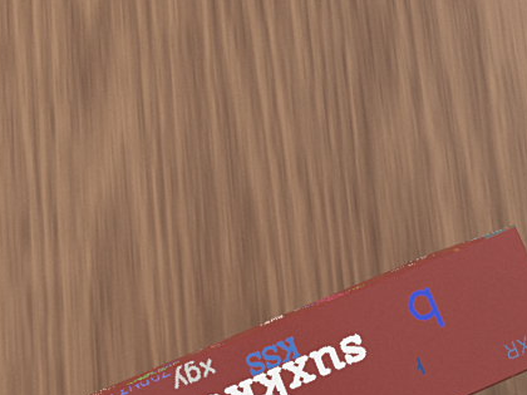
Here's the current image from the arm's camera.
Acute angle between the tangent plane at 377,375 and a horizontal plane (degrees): 0
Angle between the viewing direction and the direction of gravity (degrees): 10
